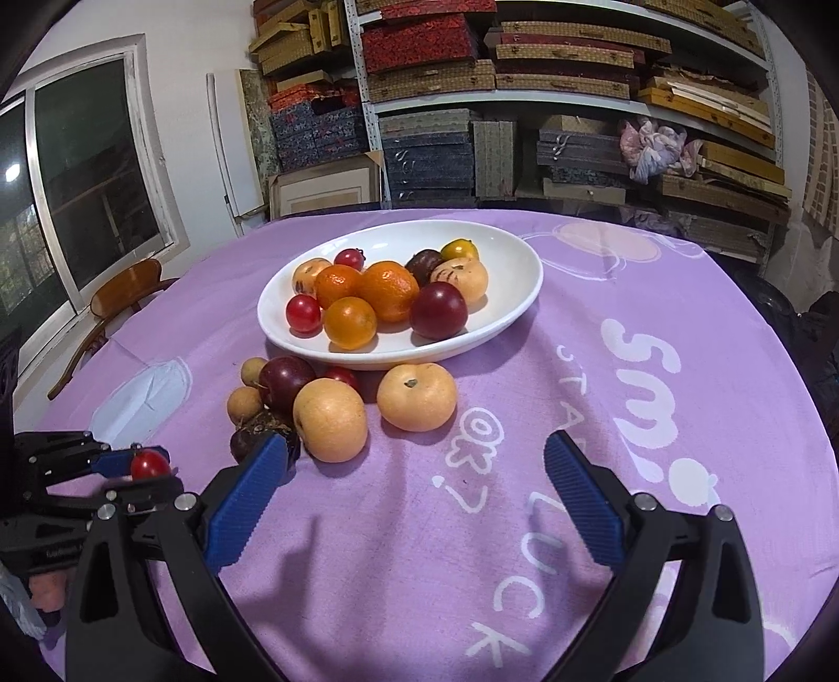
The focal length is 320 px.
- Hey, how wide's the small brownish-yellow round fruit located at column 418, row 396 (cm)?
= 4
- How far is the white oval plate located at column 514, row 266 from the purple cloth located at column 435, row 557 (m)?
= 0.25
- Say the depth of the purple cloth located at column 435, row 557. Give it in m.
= 0.12
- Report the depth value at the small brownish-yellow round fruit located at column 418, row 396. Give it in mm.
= 166
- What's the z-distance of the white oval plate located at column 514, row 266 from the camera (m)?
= 0.28
